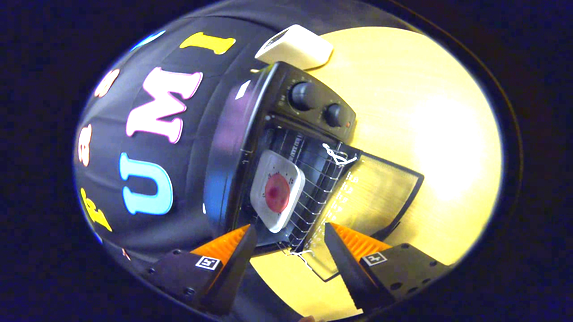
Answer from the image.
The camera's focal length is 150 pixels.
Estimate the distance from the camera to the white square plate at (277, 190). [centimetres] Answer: 26.6
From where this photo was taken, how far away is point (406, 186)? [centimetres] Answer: 17.0
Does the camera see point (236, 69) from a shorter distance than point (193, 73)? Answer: no
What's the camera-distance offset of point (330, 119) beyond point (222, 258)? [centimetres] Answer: 10.3
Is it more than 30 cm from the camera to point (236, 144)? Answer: no
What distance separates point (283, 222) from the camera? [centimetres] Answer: 23.0
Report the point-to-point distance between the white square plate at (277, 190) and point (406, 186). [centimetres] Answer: 22.3
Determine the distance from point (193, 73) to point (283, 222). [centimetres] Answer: 74.6
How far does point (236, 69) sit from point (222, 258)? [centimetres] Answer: 78.7
